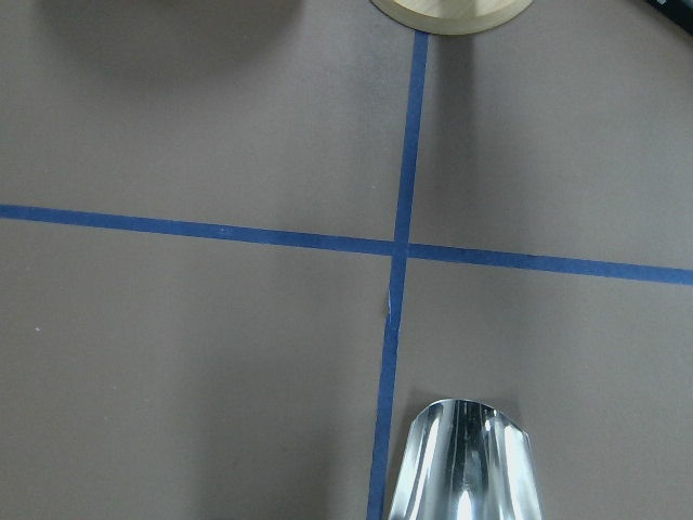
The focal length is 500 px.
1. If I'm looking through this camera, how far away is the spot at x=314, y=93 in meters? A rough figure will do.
0.36 meters from the camera.
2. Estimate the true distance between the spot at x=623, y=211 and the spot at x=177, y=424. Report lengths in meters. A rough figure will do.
I'd say 0.33 meters.
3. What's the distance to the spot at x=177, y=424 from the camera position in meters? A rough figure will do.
0.33 meters or so.
